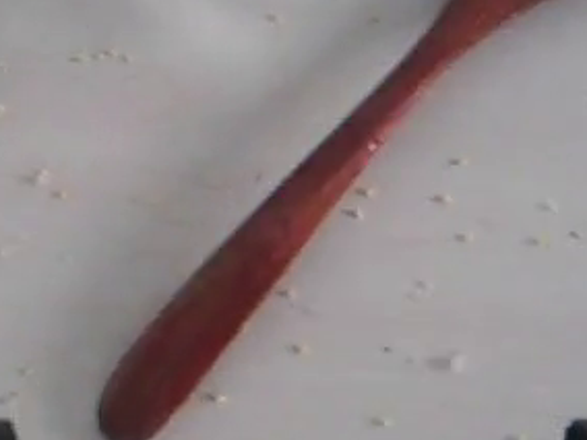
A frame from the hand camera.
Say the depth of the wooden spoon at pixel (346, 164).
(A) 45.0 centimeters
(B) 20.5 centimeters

(B) 20.5 centimeters

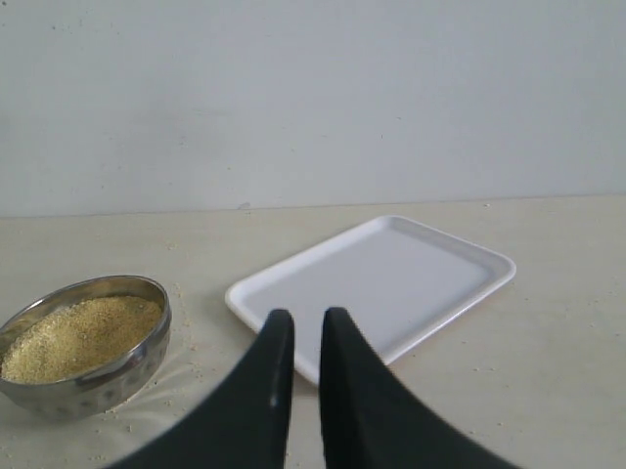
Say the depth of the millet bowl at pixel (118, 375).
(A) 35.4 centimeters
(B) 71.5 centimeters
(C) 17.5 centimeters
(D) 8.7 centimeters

(A) 35.4 centimeters

